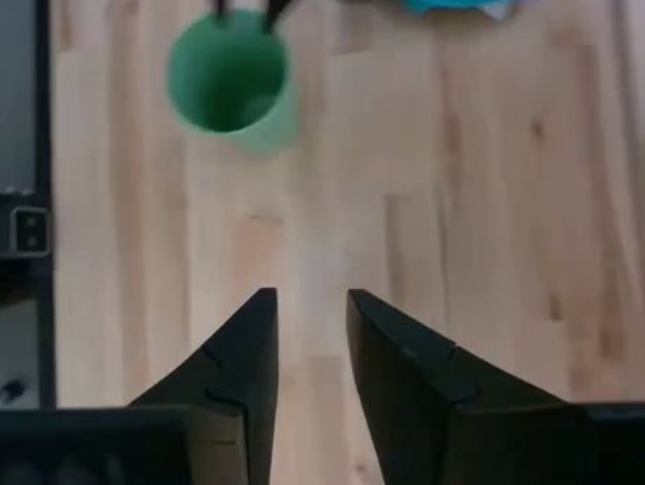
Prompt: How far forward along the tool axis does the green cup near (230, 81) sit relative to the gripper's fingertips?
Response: The green cup near (230, 81): 30.2 cm.

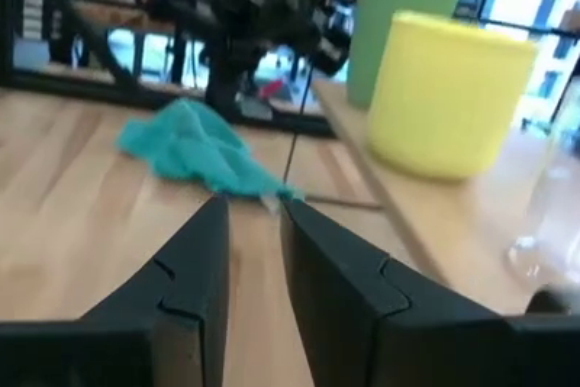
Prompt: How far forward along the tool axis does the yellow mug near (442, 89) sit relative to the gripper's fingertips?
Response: The yellow mug near (442, 89): 16.7 cm.

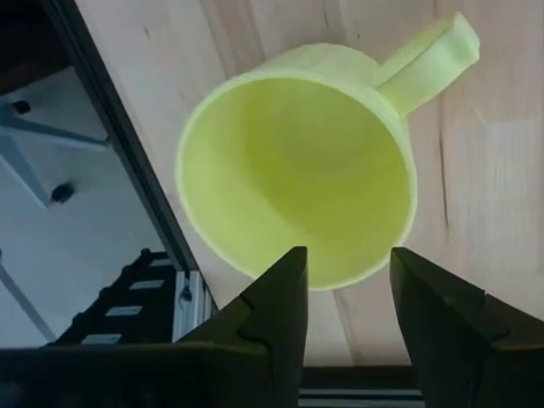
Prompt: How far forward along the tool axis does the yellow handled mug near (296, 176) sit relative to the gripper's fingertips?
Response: The yellow handled mug near (296, 176): 10.4 cm.

